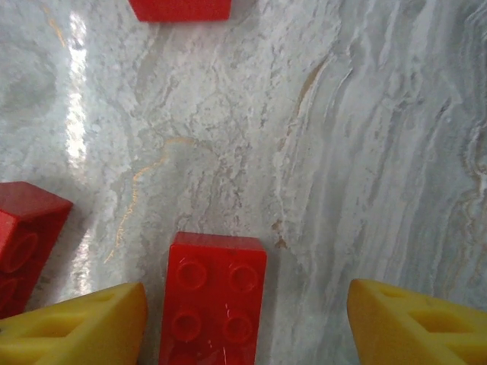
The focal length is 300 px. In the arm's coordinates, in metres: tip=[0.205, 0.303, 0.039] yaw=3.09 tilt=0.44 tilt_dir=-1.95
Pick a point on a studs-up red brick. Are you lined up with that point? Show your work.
Studs-up red brick: at (214, 297)
Going straight down, the gripper lands at: (247, 293)
Gap right in the image ≈ -0.011 m
Gap up in the image ≈ -0.001 m
Image right, in the arm's axes = (cos(yaw), sin(yaw)) = (cos(3.09), sin(3.09)) = (-0.999, 0.052)
Image up, in the arm's axes = (-sin(yaw), cos(yaw)) = (-0.052, -0.999)
Move = gap right × image right + gap up × image up = -0.011 × (-0.999, 0.052) + (-0.001) × (-0.052, -0.999) = (0.011, 0.000) m
Target = tip + move = (0.205, 0.303) + (0.011, 0.000) = (0.216, 0.303) m
Distance to move = √(0.011² + 0.000²) = 0.011 m
Lined up (within 0.02 m)? 0.011 < 0.02, so yes
